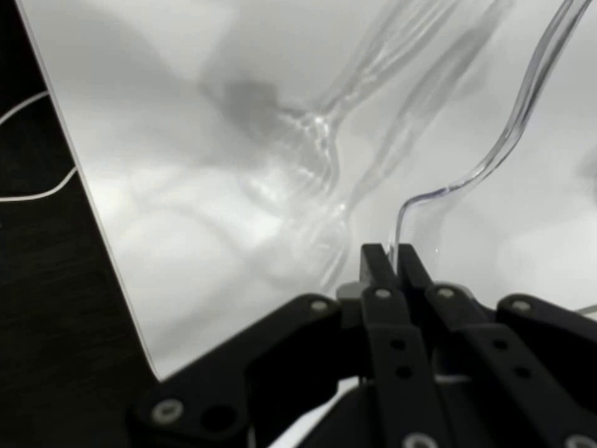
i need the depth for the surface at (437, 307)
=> 12.2 cm
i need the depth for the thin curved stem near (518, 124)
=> 29.0 cm
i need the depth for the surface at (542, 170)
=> 30.6 cm
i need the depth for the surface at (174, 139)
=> 25.1 cm
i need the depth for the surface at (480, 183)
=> 30.2 cm
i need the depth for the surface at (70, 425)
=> 111.8 cm
